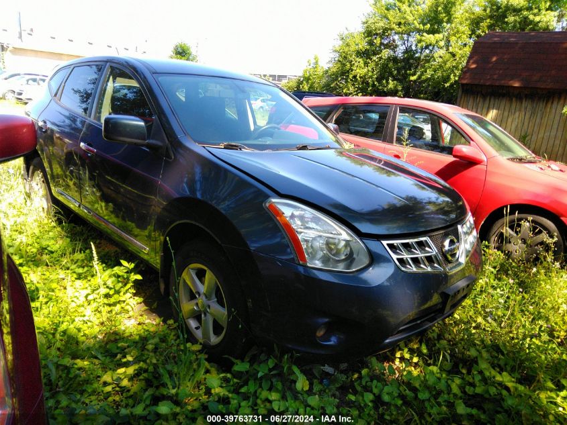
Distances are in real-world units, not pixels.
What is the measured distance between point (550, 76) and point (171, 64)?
34.9 feet

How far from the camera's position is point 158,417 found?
1823mm

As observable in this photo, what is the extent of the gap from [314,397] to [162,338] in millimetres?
995

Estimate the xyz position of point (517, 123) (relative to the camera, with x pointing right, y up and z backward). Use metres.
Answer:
(6.13, 2.34, -10.58)

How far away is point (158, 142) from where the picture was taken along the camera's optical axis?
8.24ft

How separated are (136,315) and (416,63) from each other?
20.9 metres

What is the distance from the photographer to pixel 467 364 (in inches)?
97.6

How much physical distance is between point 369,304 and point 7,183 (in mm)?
4518

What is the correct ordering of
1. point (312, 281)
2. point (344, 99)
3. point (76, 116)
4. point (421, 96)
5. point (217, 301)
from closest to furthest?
1. point (312, 281)
2. point (217, 301)
3. point (76, 116)
4. point (344, 99)
5. point (421, 96)

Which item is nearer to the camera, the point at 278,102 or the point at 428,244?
the point at 428,244

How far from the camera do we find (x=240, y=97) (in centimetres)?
321

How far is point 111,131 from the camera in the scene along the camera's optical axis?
96.3 inches

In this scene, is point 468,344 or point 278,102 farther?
point 278,102

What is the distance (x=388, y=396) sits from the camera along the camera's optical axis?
2.06m

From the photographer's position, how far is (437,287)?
2010 mm

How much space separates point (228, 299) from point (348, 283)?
638 mm

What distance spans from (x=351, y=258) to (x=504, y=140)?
3.73 meters

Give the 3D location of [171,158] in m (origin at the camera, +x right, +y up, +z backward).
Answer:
(-0.68, 0.33, -2.45)

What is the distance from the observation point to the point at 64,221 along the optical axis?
4.03 metres

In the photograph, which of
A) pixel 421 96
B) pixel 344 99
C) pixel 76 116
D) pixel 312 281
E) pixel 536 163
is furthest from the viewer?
pixel 421 96

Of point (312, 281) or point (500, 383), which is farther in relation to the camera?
point (500, 383)

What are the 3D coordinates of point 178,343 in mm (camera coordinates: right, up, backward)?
(-608, -757, -2332)

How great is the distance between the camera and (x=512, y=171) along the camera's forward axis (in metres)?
3.96
